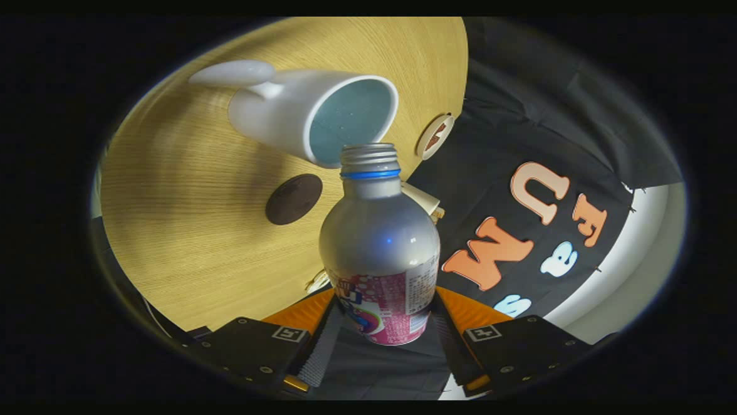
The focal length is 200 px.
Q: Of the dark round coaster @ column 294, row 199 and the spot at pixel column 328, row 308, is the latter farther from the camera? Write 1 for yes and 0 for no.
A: 0
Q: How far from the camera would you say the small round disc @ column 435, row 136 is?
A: It's 63.1 centimetres away.
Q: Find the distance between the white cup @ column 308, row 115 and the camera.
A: It's 9.3 centimetres away.
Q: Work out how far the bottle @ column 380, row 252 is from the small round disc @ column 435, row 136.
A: About 66.0 centimetres.
